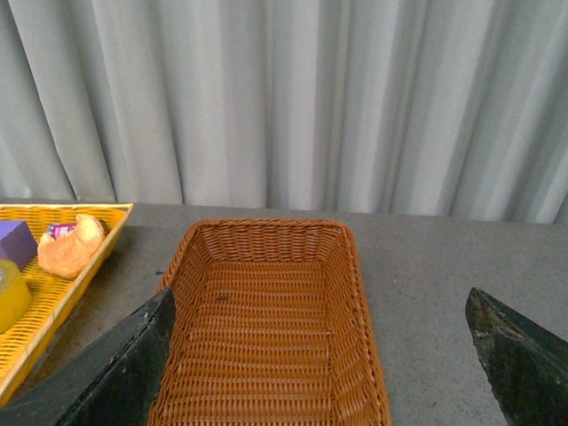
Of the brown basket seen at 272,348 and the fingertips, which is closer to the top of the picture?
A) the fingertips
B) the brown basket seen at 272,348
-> A
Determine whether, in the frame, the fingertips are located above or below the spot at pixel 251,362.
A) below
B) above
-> B
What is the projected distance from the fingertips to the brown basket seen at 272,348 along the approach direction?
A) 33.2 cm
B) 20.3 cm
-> B
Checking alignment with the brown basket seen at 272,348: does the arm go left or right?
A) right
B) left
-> B
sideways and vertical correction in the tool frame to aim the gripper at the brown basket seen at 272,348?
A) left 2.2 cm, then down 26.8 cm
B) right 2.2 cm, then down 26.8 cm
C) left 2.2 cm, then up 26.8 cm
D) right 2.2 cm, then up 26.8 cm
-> A
